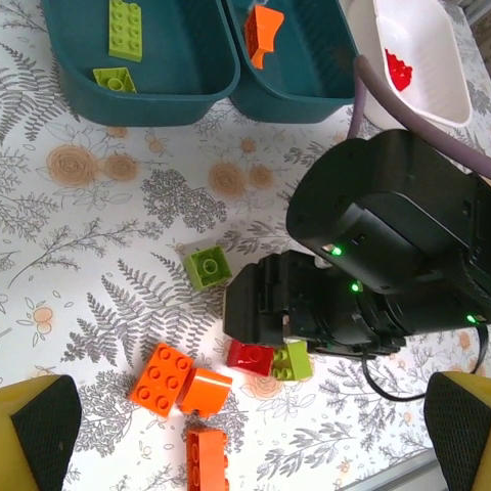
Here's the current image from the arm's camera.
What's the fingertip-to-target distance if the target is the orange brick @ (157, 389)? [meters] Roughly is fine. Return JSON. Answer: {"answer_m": 0.23}
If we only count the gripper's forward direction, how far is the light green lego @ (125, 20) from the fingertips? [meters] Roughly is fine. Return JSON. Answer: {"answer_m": 0.39}
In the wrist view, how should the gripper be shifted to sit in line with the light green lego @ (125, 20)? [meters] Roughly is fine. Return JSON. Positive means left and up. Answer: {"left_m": 0.12, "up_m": 0.10}
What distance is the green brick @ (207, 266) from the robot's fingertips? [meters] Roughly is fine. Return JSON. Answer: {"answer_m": 0.27}
